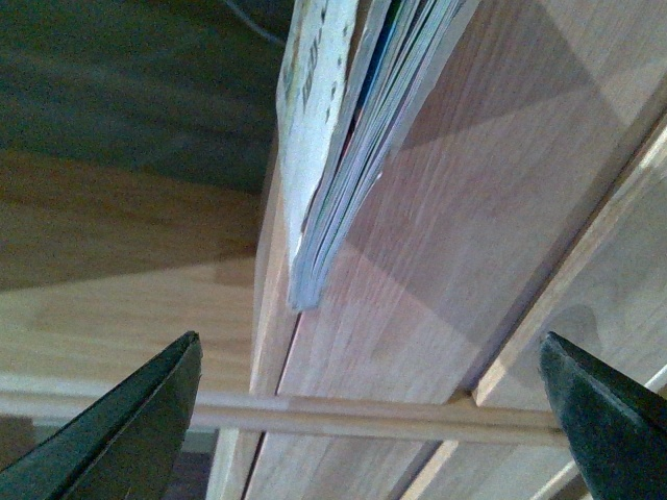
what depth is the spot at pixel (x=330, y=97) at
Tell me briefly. The camera is separated from the spot at pixel (x=330, y=97) by 102mm.
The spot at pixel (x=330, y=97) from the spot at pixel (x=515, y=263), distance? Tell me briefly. From the spot at pixel (x=330, y=97) to the spot at pixel (x=515, y=263) it is 169mm.
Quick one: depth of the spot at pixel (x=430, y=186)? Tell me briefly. The spot at pixel (x=430, y=186) appears at a camera distance of 194mm.
